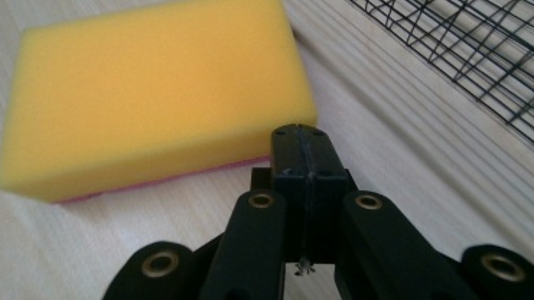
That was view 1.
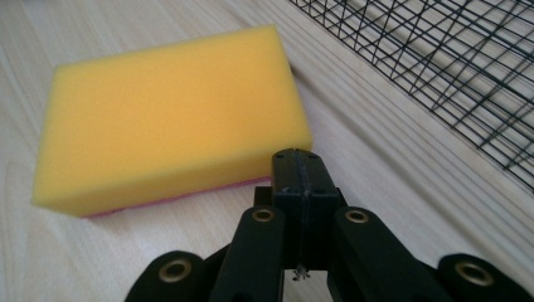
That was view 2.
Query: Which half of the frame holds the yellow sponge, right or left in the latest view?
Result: left
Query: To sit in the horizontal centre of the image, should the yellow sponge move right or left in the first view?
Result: right
